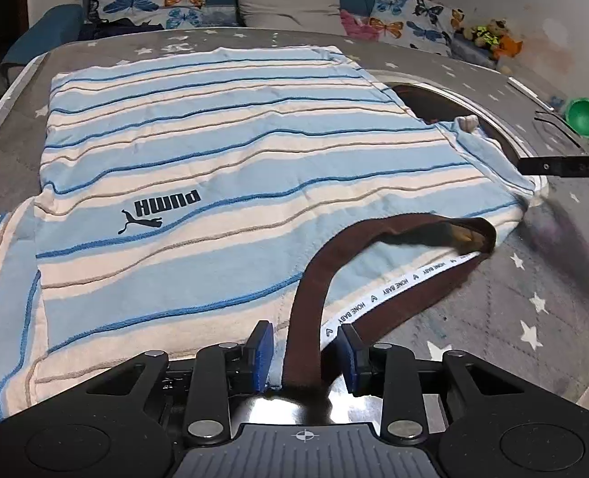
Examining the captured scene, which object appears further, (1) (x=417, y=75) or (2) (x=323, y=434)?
(1) (x=417, y=75)

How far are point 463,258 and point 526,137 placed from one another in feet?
1.386

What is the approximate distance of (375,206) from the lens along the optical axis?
0.245 metres

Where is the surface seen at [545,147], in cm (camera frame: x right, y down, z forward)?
(44.4, -16.9, 47.0)

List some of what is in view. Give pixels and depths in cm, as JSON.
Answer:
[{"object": "grey star-printed bench", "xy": [533, 306], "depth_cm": 22.0}, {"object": "green bowl", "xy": [584, 117], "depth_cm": 125.0}, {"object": "brown collar", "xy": [397, 242], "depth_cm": 22.4}, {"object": "blue-and-cream striped shirt", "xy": [225, 188], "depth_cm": 22.7}]

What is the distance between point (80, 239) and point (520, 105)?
83.1 cm

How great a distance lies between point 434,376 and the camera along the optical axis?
8.6 centimetres

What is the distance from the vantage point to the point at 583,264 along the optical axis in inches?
10.86

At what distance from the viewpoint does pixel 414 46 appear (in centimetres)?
176.2

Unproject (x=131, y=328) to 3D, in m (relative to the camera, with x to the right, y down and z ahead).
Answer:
(-0.082, 0.044, 0.153)

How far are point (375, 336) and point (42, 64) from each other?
22.12 inches

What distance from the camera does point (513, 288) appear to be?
229 millimetres

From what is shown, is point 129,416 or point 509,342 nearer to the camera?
point 129,416

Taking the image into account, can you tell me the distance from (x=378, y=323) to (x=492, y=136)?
0.411 m

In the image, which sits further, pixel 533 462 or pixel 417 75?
pixel 417 75

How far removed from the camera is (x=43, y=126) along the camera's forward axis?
0.256 metres

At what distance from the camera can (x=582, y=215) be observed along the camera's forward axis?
350 millimetres

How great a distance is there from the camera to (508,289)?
0.744 ft
